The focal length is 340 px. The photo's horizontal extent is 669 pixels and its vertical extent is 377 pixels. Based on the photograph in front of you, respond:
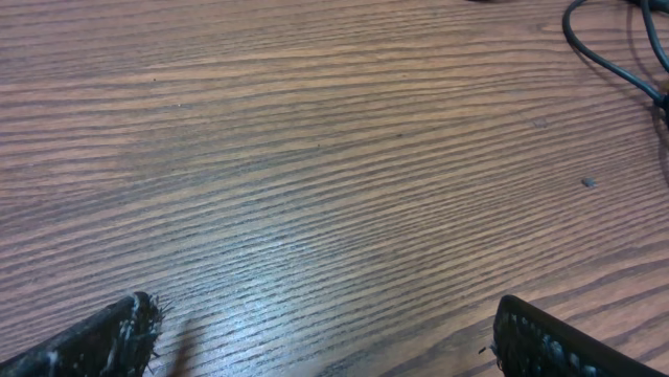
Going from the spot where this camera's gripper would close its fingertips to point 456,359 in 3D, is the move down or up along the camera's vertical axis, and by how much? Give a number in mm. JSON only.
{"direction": "down", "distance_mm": 31}

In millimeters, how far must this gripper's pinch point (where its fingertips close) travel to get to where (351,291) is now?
42

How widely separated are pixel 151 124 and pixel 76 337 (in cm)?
11.9

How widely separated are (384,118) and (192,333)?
134 mm

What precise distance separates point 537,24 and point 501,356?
25.4 cm

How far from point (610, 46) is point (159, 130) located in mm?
311

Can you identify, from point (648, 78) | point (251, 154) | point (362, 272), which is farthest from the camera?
point (648, 78)

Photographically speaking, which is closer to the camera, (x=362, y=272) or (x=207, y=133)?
(x=362, y=272)

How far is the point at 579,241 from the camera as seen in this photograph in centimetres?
16.1

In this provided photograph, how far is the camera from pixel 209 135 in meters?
0.164

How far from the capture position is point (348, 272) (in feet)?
0.458

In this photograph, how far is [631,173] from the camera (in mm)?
188

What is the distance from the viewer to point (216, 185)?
15.1 cm

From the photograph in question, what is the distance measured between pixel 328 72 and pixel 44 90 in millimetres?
144

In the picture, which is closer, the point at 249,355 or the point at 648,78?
the point at 249,355

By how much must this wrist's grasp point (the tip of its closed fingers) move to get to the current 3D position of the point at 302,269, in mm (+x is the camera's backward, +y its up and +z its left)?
(-43, 1, 12)

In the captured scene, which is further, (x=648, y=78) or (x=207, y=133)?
(x=648, y=78)

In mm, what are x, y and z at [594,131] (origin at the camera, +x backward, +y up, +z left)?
(-201, 33, -157)

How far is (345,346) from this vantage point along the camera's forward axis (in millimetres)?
126

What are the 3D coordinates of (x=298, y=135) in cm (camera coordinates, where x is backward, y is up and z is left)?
(-17.1, 2.6, 1.7)

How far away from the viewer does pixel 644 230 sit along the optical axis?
169 millimetres

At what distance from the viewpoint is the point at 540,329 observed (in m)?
0.075

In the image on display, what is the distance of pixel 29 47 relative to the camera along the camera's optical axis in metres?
0.177

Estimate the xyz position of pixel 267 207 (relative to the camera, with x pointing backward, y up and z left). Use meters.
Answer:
(-0.149, -0.009, 0.028)

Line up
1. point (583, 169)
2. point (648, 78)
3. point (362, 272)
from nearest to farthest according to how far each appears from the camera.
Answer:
1. point (362, 272)
2. point (583, 169)
3. point (648, 78)

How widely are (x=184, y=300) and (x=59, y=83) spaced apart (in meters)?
0.132

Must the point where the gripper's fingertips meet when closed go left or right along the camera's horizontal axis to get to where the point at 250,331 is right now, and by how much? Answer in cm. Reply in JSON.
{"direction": "left", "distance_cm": 3.0}
